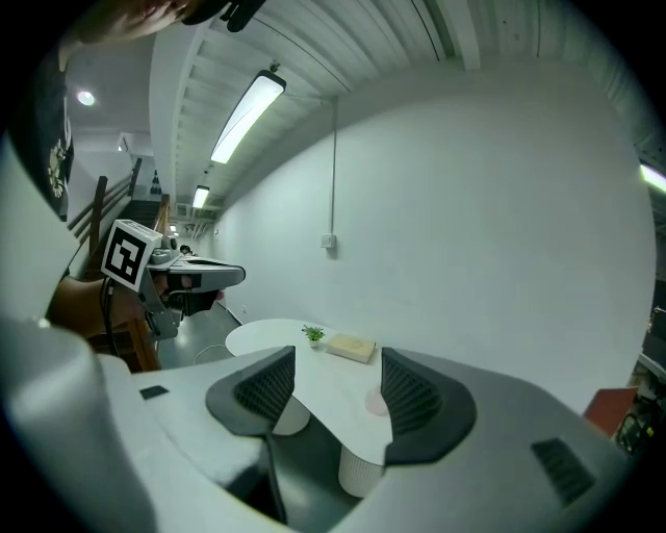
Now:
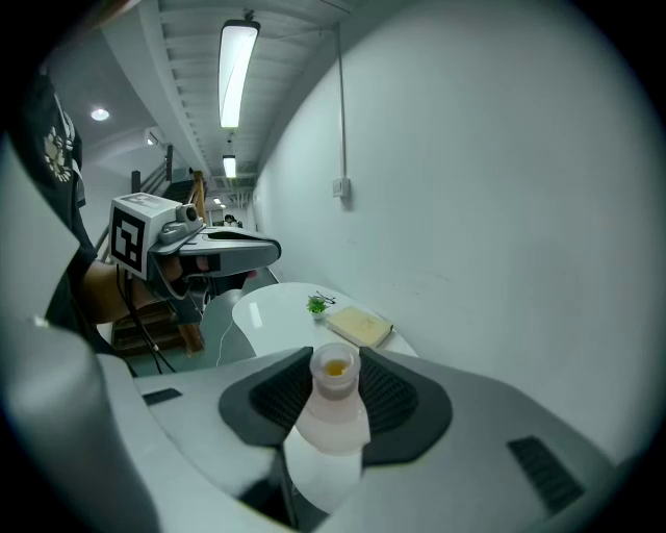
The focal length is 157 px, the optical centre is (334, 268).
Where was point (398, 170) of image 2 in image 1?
[374, 235]
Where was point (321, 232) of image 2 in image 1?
[302, 274]
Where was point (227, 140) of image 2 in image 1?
[204, 170]
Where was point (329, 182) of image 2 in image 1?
[316, 235]
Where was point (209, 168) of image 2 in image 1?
[176, 193]
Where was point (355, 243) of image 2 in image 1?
[338, 283]
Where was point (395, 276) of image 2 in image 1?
[373, 306]
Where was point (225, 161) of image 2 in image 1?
[198, 191]
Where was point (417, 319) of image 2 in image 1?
[392, 334]
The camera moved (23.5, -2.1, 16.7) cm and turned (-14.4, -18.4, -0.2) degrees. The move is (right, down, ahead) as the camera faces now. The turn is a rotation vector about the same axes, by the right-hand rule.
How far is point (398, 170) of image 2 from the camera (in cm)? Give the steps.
Same point in image 1: (374, 235)
Lens distortion: too large to triangulate
Estimated depth ≈ 47.4 cm
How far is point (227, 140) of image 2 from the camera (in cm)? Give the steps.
Same point in image 1: (204, 170)
Lens distortion: too large to triangulate
Estimated depth ≈ 175.0 cm
